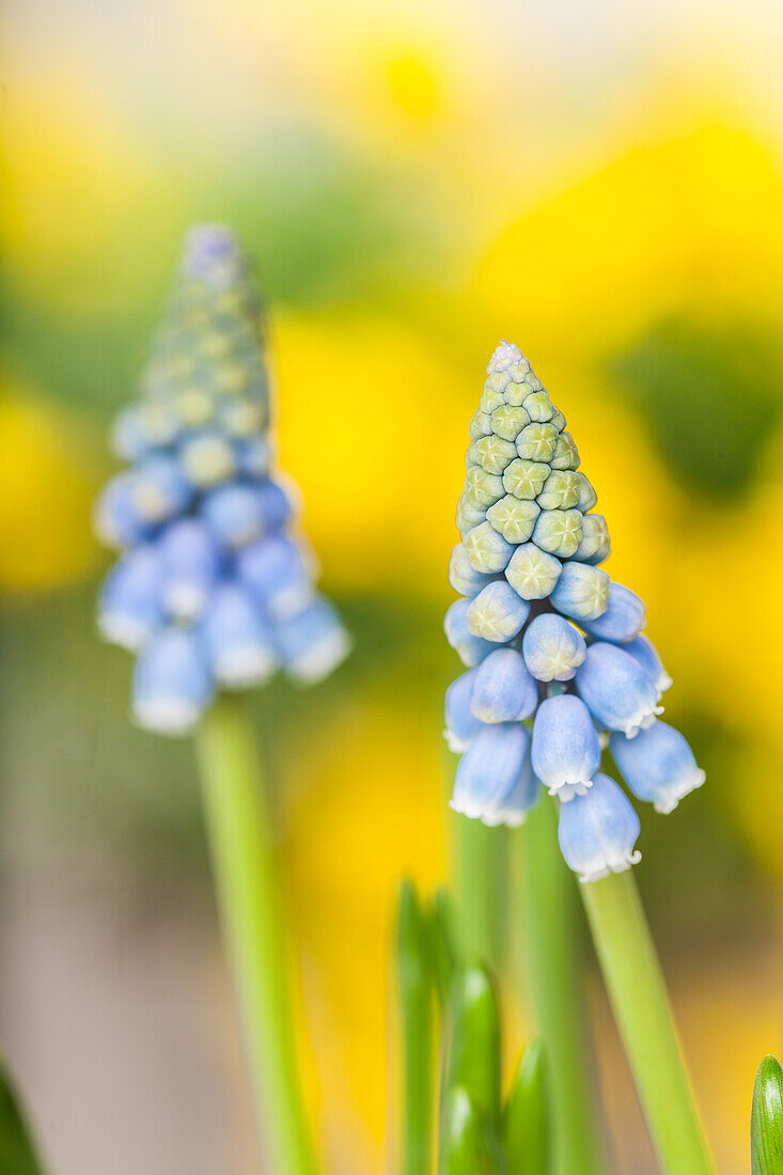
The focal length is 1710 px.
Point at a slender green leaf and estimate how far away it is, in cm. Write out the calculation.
Pixel: (476, 1040)
Endpoints: (470, 966), (494, 1125)
Size in pixels = √((494 - 470)² + (1125 - 966)²) = 161 px
Actual size ≈ 1.3 cm
Distance from the camera = focal length × actual size / size in pixels = 1710 × 1.3 / 161 = 13.8 cm
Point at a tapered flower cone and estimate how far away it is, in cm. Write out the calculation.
Pixel: (549, 638)
Endpoints: (498, 351), (596, 878)
Size in pixels = √((596 - 498)² + (878 - 351)²) = 536 px
Actual size ≈ 3.8 cm
Distance from the camera = focal length × actual size / size in pixels = 1710 × 3.8 / 536 = 12.1 cm
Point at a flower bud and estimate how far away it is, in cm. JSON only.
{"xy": [598, 831], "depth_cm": 12.0}
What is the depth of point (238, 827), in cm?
16.3
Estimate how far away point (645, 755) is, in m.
0.124
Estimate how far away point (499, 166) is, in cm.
19.8
